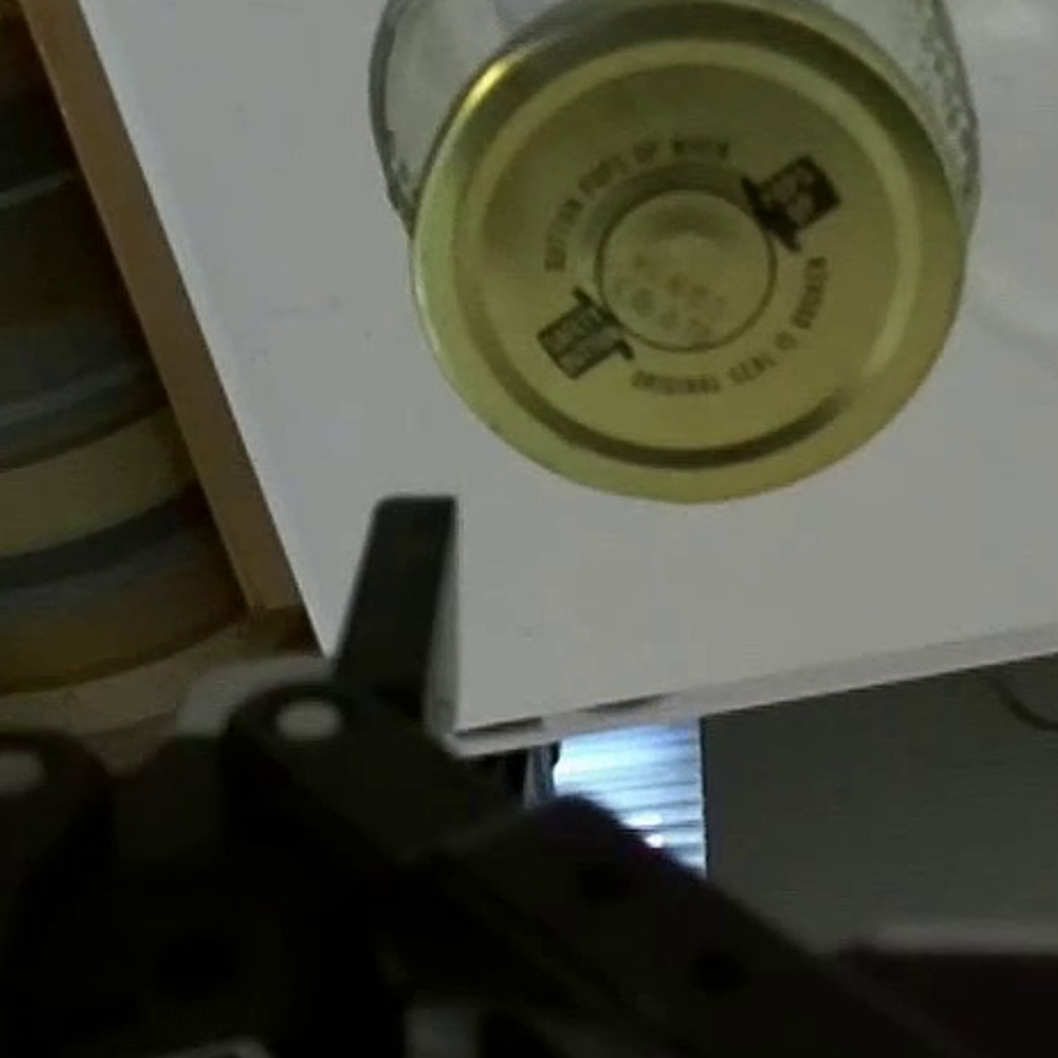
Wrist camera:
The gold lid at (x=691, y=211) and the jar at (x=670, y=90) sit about 1.5cm from each other.
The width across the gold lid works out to 6.5cm.
